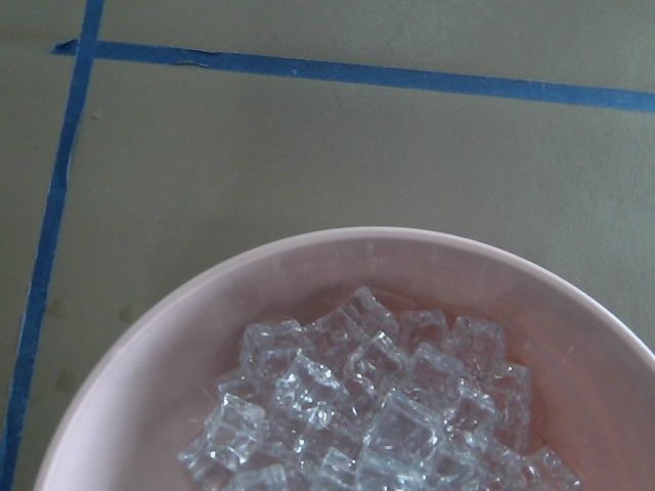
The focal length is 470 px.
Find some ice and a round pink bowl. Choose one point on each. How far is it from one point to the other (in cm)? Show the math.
Ice: at (422, 326), depth ≈ 19.4 cm
Round pink bowl: at (146, 398), depth ≈ 16.6 cm
Gap across the image ≈ 10.4 cm
Depth gap = 19.4 - 16.6 = 2.8 cm
Total distance = sqrt(gap across the image^2 + depth gap^2) = sqrt(10.4^2 + 2.8^2) = 10.8 cm
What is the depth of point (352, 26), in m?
0.25
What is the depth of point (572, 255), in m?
0.23
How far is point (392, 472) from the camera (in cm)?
17.7
